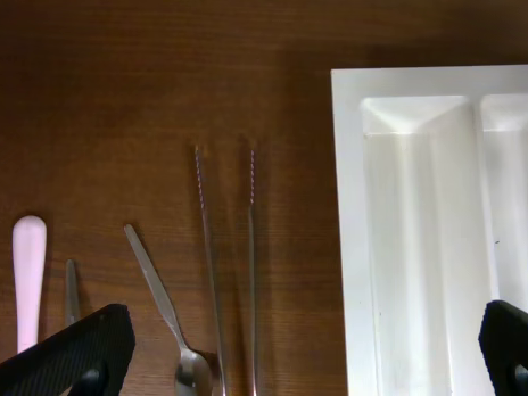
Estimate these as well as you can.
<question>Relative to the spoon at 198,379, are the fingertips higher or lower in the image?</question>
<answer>higher</answer>
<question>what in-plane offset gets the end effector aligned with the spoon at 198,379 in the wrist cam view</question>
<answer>7.7 cm left, 15.8 cm down</answer>
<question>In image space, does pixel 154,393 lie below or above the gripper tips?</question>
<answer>below</answer>
